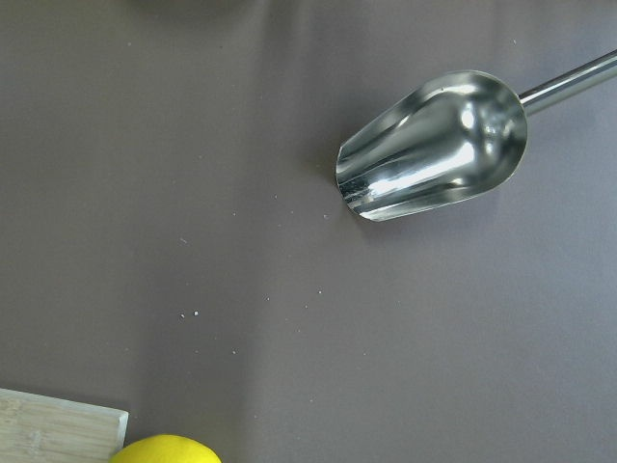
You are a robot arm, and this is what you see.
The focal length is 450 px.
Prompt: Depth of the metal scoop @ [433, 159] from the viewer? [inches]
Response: 13.8 in

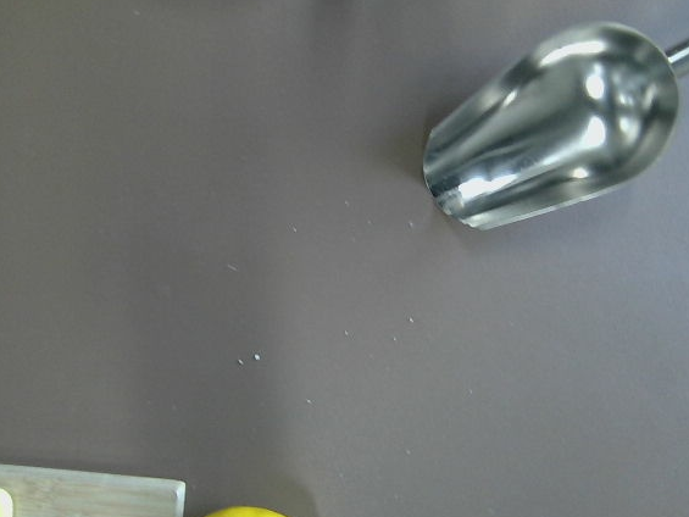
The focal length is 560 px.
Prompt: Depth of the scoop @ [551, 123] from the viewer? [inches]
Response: 13.2 in

